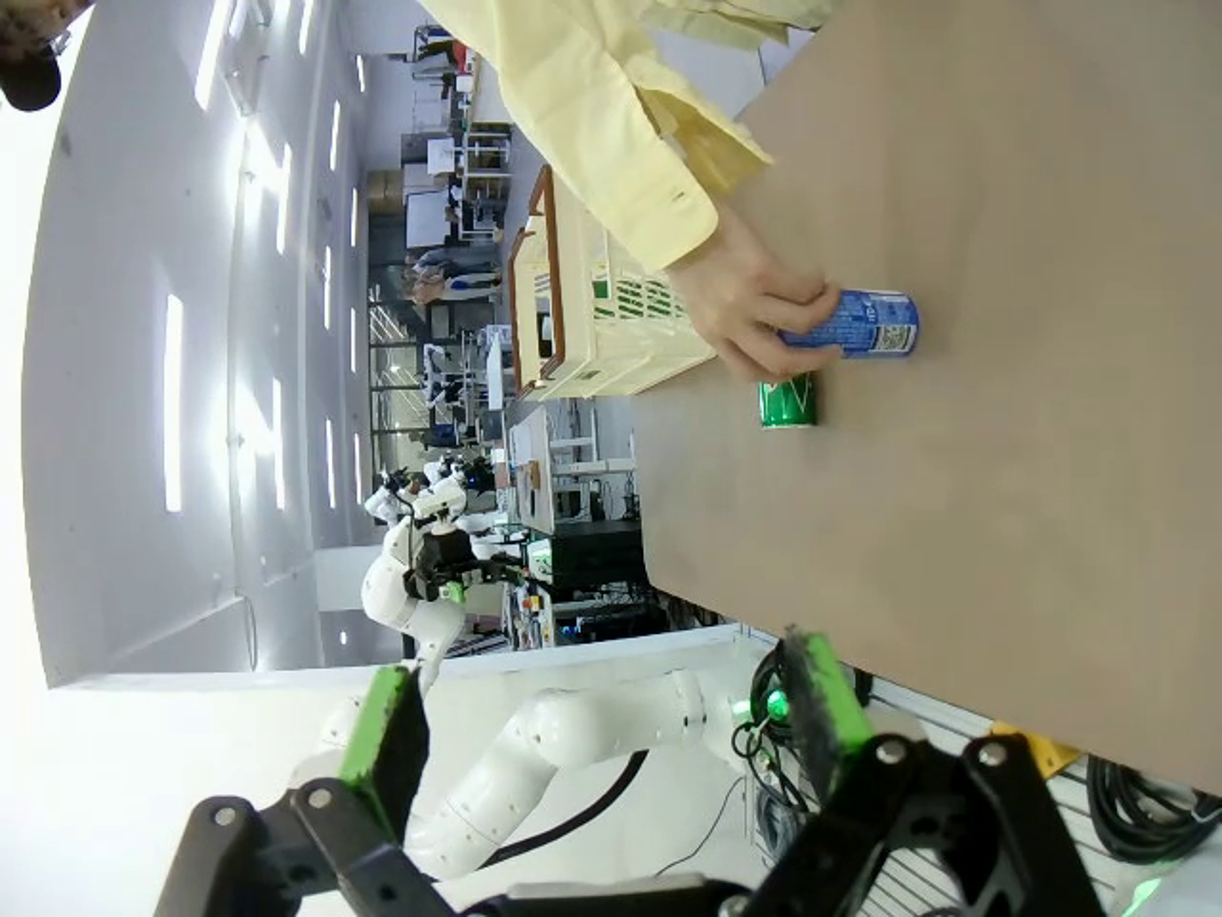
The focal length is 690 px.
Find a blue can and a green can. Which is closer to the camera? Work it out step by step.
Blue can: at (875, 323), depth: about 46.6 cm
Green can: at (787, 405), depth: about 62.3 cm
Compare the depths: 46.6 < 62.3
Closer: blue can
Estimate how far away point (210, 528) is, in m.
3.253
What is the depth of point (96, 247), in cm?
214.8
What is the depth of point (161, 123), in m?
2.541
